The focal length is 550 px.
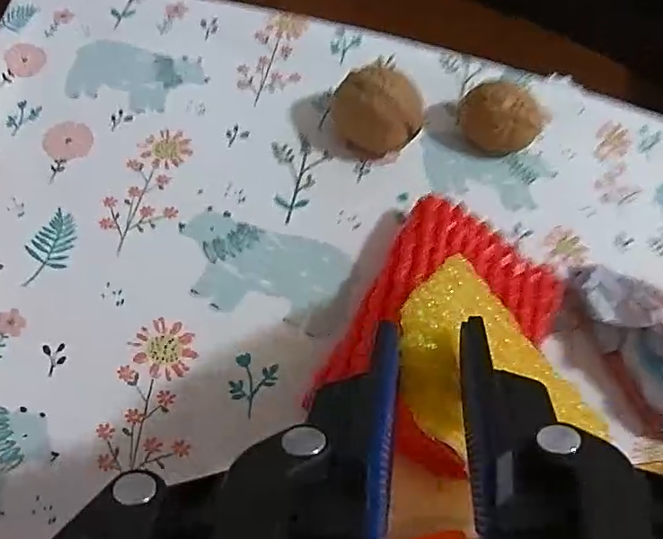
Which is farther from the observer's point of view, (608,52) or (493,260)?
(608,52)

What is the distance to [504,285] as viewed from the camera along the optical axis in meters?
0.19

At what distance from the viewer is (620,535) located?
2.20 inches

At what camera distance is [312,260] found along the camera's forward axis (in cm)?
20.0

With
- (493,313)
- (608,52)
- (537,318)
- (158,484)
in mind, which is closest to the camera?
(158,484)

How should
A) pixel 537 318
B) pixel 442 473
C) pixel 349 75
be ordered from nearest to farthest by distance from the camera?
pixel 442 473 < pixel 537 318 < pixel 349 75

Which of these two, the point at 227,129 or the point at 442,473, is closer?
the point at 442,473

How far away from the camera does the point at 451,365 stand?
12.8 centimetres

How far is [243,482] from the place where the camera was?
0.07 meters

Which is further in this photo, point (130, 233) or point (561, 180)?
point (561, 180)

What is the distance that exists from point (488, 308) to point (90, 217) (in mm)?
143

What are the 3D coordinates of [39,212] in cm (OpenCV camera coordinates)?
(-11.1, -1.8, 18.8)

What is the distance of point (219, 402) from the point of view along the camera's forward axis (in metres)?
0.17

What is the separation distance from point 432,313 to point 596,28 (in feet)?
4.34

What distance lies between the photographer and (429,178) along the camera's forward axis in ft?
0.76

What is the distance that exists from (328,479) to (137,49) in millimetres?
223

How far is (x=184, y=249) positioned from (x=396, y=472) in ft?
0.34

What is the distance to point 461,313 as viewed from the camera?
0.454 ft

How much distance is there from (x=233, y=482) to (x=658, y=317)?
0.17m

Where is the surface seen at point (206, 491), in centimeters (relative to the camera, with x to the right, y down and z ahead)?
(-2.0, 3.5, 8.0)

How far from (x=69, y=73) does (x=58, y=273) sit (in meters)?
0.10

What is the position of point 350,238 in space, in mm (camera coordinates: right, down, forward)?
(7, -12, 208)

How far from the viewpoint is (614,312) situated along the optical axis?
187 millimetres
